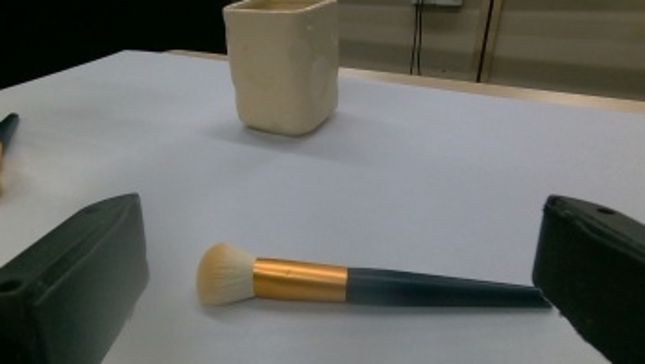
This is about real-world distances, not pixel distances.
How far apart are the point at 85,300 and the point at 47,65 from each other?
1.068m

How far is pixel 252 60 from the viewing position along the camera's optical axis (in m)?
0.333

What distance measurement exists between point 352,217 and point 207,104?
0.254 m

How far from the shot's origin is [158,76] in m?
0.533

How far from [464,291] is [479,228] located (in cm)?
6.4

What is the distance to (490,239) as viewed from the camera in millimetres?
240

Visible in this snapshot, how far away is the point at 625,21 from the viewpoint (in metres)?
1.226

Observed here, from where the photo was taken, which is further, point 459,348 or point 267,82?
point 267,82

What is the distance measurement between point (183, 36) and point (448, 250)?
3.916ft

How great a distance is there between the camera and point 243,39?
0.327m

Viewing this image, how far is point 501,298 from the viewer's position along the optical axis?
195 mm

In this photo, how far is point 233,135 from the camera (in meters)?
0.370

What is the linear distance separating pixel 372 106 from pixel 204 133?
0.565ft

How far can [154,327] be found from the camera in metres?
0.191

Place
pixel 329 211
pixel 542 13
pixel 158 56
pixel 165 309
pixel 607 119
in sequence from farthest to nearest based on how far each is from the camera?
pixel 542 13
pixel 158 56
pixel 607 119
pixel 329 211
pixel 165 309

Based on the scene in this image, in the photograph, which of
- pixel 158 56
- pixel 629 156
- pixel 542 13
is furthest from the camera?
pixel 542 13

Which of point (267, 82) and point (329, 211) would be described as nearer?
point (329, 211)

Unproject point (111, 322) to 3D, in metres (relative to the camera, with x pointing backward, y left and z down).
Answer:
(-0.074, 0.040, 0.027)

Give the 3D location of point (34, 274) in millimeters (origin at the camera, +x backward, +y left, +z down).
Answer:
(-57, 43, 14)

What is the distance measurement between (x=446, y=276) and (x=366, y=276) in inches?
1.87

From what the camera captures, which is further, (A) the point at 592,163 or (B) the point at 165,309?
(A) the point at 592,163

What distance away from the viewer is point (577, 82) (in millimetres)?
1355

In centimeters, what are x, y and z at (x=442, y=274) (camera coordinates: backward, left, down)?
(-21.7, -6.4, 4.9)
